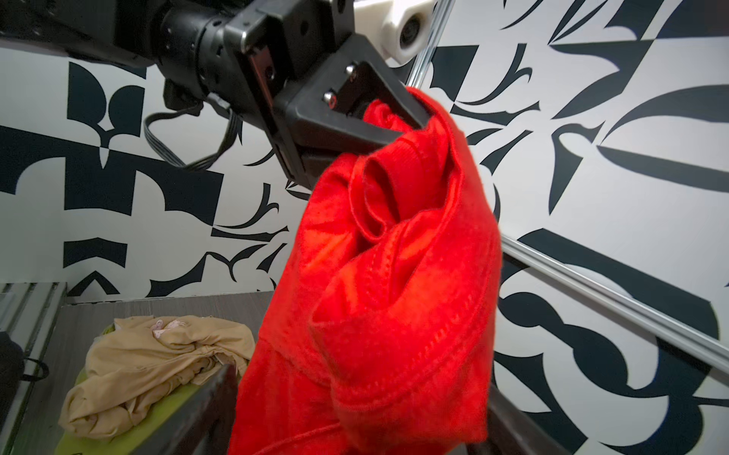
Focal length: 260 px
Operator: Is point (x=276, y=76) further away from the camera than the red cloth @ (x=375, y=276)?
Robot: Yes
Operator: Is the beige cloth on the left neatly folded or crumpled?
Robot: Crumpled
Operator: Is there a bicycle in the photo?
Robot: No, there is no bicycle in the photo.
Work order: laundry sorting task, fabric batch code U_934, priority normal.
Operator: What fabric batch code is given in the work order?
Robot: The fabric batch code is U_934.
Operator: Is the camera more than 0.08m away from point (x=319, y=48)?
Robot: Yes
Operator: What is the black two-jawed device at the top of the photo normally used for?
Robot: Gripping and lifting objects
Operator: what depth is point (x=360, y=282) at
Robot: Around 0.08m
